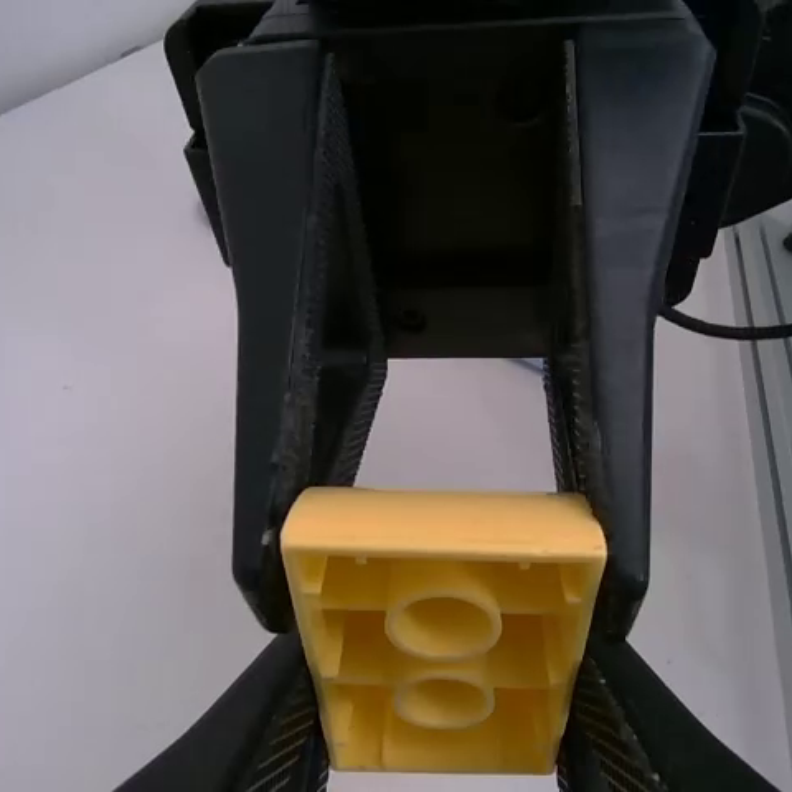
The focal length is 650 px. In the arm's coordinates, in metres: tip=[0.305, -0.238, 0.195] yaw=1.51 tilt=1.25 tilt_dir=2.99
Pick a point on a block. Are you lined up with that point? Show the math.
Block: at (444, 634)
Going straight down, the gripper lands at: (444, 636)
Error right in the image ≈ -0.006 m
Error up in the image ≈ -0.008 m
Image right, in the arm's axes = (cos(yaw), sin(yaw)) = (cos(1.51), sin(1.51)) = (0.061, 0.998)
Image up, in the arm's axes = (-sin(yaw), cos(yaw)) = (-0.998, 0.061)
Move = error right × image right + error up × image up = -0.006 × (0.061, 0.998) + (-0.008) × (-0.998, 0.061) = (0.008, -0.006) m
Goal = tip + move = (0.305, -0.238) + (0.008, -0.006) = (0.313, -0.244) m
Distance to move = √(0.008² + (-0.006)²) = 0.010 m
Lined up (within 0.02 m)? 0.010 < 0.02, so yes
